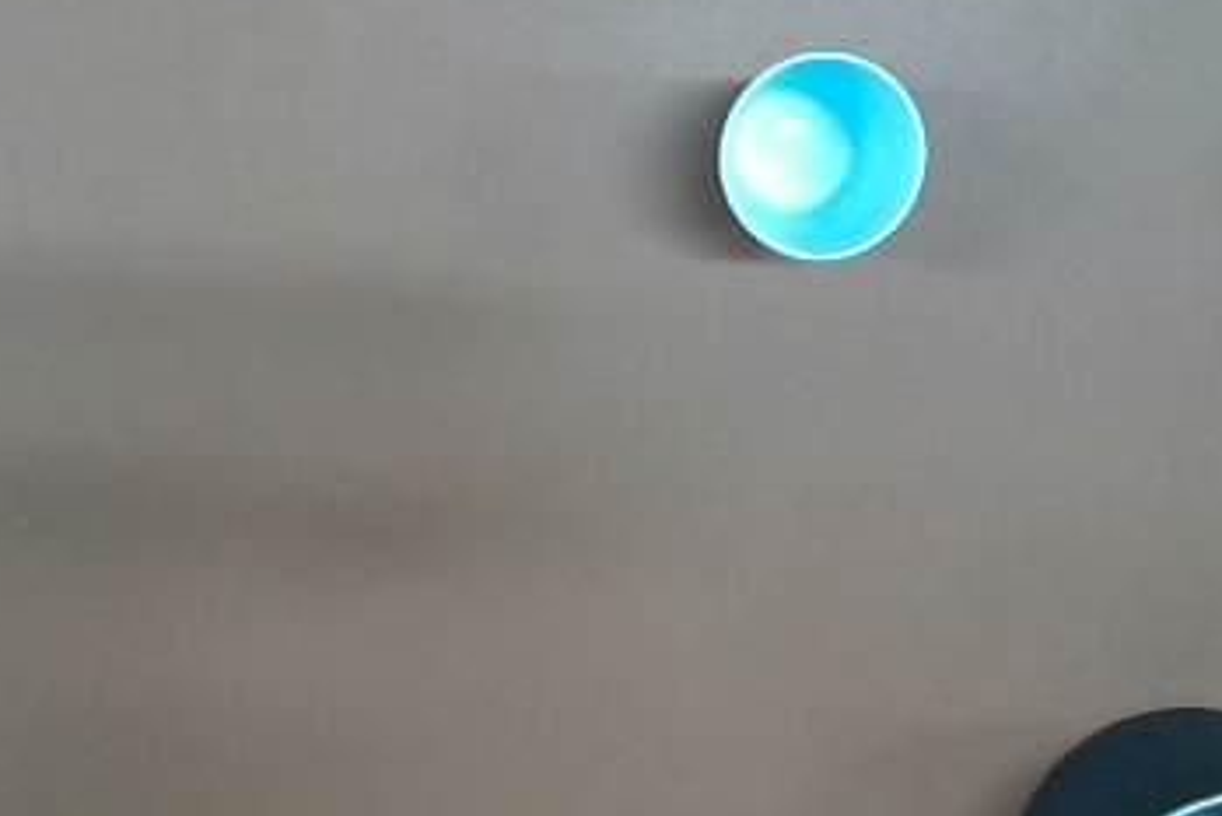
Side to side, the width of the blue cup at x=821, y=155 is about 8.6 centimetres.
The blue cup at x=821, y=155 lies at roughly 58.1 centimetres from the camera.
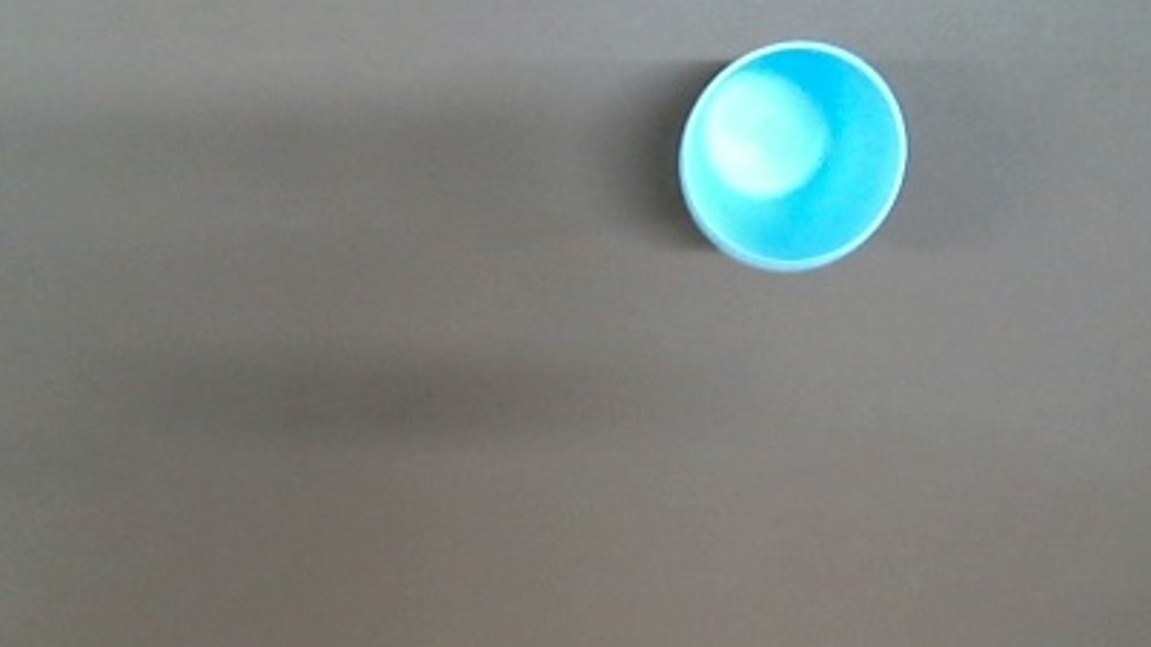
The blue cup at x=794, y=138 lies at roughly 44.5 centimetres from the camera.
